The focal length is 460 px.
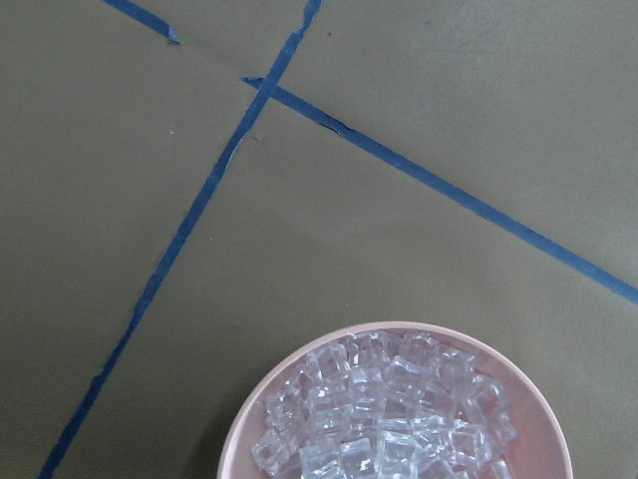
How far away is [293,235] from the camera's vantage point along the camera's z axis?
1.154 feet

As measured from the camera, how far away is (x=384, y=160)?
0.351m

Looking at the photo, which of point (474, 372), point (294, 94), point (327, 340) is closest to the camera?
point (327, 340)

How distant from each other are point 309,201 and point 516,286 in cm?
17.2

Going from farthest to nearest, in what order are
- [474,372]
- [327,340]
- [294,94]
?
1. [294,94]
2. [474,372]
3. [327,340]

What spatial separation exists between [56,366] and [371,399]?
242mm

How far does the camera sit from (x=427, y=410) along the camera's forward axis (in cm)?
29.9

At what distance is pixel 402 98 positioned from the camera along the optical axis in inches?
13.74

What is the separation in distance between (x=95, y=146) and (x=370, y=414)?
0.278 meters

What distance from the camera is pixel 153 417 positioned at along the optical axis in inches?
13.98

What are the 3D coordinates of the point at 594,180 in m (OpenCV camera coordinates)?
(0.210, -0.044, 0.352)

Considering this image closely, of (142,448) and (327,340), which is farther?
(142,448)

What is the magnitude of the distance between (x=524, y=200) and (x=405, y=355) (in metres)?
0.155

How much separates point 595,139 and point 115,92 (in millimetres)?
367

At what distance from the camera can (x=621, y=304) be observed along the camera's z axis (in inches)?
13.99

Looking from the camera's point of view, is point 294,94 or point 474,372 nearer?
point 474,372

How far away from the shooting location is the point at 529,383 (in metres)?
0.259

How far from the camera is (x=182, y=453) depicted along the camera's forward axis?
35.6 cm

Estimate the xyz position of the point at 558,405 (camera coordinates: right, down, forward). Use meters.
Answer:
(0.185, 0.130, 0.357)

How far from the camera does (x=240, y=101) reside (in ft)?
1.143

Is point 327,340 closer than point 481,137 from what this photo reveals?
Yes

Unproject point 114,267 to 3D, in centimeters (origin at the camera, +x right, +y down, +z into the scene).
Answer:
(-15.7, 2.3, 35.2)

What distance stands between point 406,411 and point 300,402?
0.069 m
